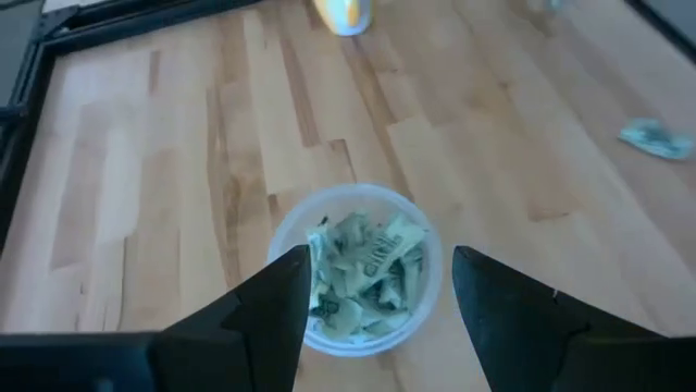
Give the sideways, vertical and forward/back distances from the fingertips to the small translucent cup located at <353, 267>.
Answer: Left by 0.9 centimetres / down by 5.6 centimetres / forward by 9.0 centimetres
